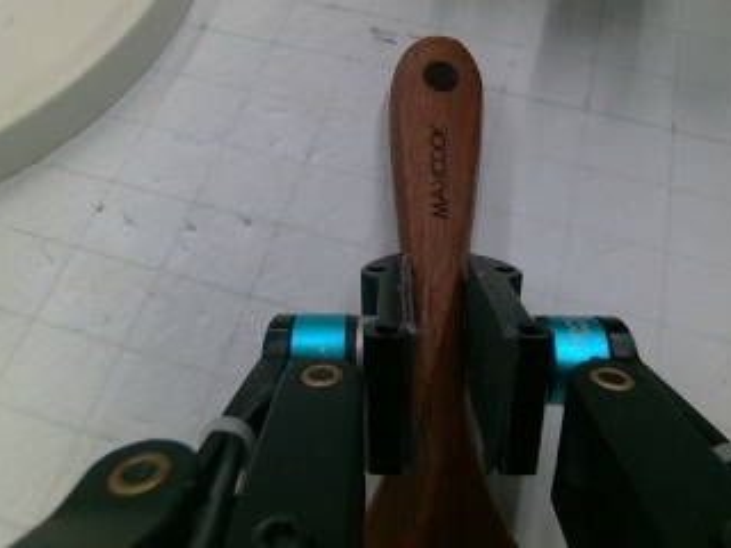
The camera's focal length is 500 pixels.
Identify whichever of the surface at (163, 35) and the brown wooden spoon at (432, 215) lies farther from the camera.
The surface at (163, 35).
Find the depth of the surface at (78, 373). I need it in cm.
11.5 centimetres.
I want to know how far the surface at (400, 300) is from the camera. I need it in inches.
3.1 inches.
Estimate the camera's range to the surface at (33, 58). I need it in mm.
139 millimetres.
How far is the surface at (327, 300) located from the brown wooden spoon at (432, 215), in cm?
3.6 centimetres.
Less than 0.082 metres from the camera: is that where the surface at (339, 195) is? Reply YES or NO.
NO.
